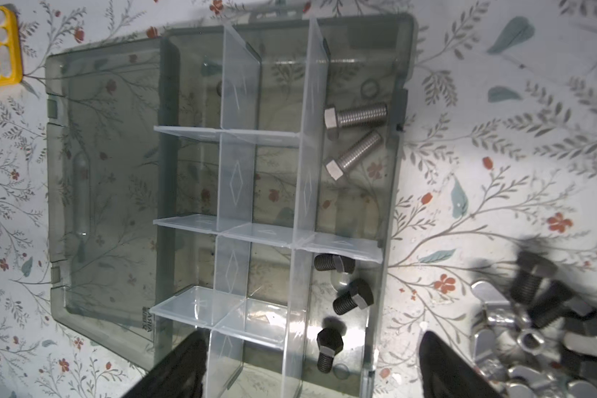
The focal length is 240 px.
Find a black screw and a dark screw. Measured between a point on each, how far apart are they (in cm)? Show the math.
Black screw: at (327, 261), depth ≈ 21.1 cm
Dark screw: at (358, 297), depth ≈ 19.6 cm
Difference in the image plane ≈ 3.4 cm
Depth difference = 21.1 - 19.6 = 1.5 cm
Total distance = sqrt(difference in the image plane^2 + depth difference^2) = sqrt(3.4^2 + 1.5^2) = 3.7 cm
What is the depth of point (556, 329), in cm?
18.5
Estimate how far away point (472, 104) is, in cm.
18.9
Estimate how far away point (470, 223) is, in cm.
19.5
